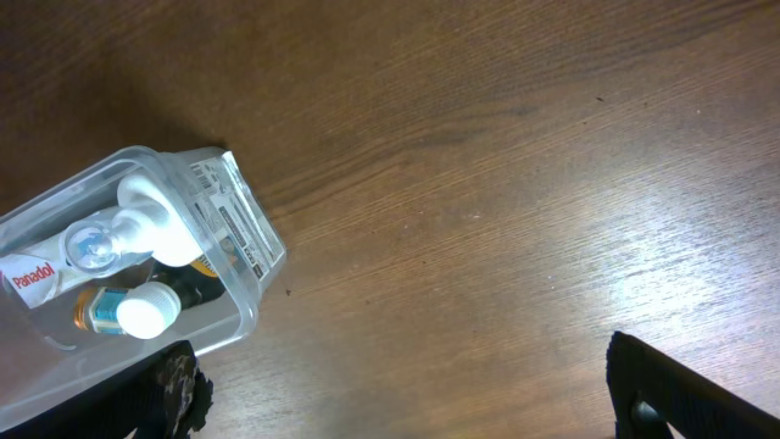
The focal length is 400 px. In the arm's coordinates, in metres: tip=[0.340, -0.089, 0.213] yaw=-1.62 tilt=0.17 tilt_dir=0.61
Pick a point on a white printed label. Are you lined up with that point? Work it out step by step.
White printed label: pixel (31, 273)
Spot straight below the gripper: (417, 179)
Gap right in the picture ≈ -0.324 m
Gap up in the picture ≈ -0.082 m
Picture right, in the arm's axes = (cos(yaw), sin(yaw)) = (cos(-1.62), sin(-1.62)) = (-0.049, -0.999)
Picture up, in the arm's axes = (-sin(yaw), cos(yaw)) = (0.999, -0.049)
Move = gap right × picture right + gap up × picture up = -0.324 × (-0.049, -0.999) + (-0.082) × (0.999, -0.049) = (-0.066, 0.328) m
Target = tip + move = (0.340, -0.089) + (-0.066, 0.328) = (0.274, 0.239) m
Length of the move = √((-0.066)² + 0.328²) = 0.335 m
Lined up (within 0.02 m)? 0.335 ≥ 0.02, so no
